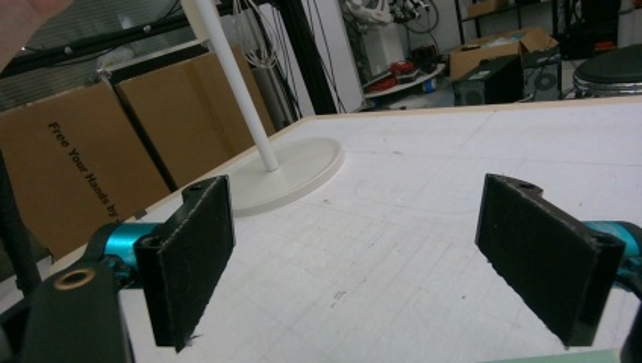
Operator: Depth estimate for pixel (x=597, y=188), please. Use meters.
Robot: Roughly 0.244 m.
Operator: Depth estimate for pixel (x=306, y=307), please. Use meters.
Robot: Roughly 0.237 m.
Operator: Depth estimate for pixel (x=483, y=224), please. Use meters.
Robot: Roughly 0.097 m.
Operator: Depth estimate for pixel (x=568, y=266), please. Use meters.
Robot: Roughly 0.065 m.
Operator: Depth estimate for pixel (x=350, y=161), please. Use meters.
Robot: Roughly 0.447 m.
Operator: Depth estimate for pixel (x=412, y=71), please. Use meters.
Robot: Roughly 2.898 m.
